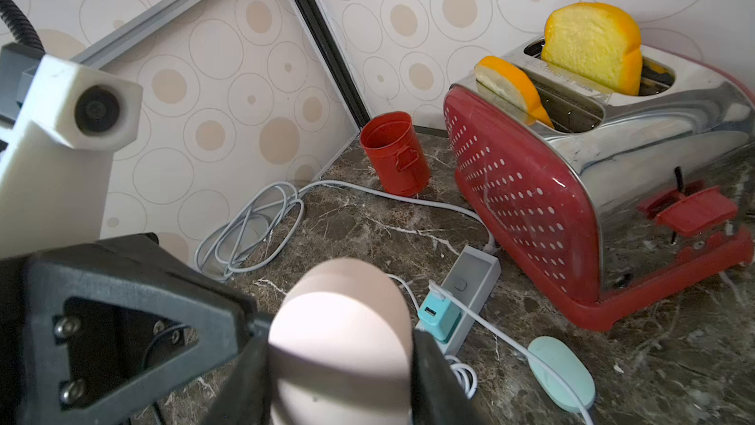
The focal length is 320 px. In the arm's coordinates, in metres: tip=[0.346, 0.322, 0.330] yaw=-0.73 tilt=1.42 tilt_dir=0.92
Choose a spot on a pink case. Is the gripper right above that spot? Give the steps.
Pink case: at (338, 355)
Spot straight below the gripper: (342, 351)
Error right in the image ≈ 0.005 m
Error up in the image ≈ -0.007 m
Image right, in the arm's axes = (cos(yaw), sin(yaw)) = (cos(-0.73), sin(-0.73)) = (0.745, -0.667)
Image up, in the arm's axes = (-sin(yaw), cos(yaw)) = (0.667, 0.745)
Move = error right * image right + error up * image up = 0.005 * (0.745, -0.667) + (-0.007) * (0.667, 0.745) = (-0.001, -0.009) m
Target = tip + move = (0.346, 0.322) + (-0.001, -0.009) = (0.345, 0.313) m
Length of the move = sqrt((-0.001)^2 + (-0.009)^2) = 0.009 m
Lined up (within 0.02 m)? 0.009 < 0.02, so yes
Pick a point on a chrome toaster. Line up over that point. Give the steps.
Chrome toaster: at (674, 133)
Spot straight below the gripper: (342, 351)
Error right in the image ≈ 0.214 m
Error up in the image ≈ 0.163 m
Image right, in the arm's axes = (cos(yaw), sin(yaw)) = (cos(-0.73), sin(-0.73)) = (0.745, -0.667)
Image up, in the arm's axes = (-sin(yaw), cos(yaw)) = (0.667, 0.745)
Move = error right * image right + error up * image up = 0.214 * (0.745, -0.667) + 0.163 * (0.667, 0.745) = (0.268, -0.021) m
Target = tip + move = (0.346, 0.322) + (0.268, -0.021) = (0.614, 0.301) m
Length of the move = sqrt(0.268^2 + (-0.021)^2) = 0.269 m
Lined up before moving (within 0.02 m)? 0.269 >= 0.02, so no
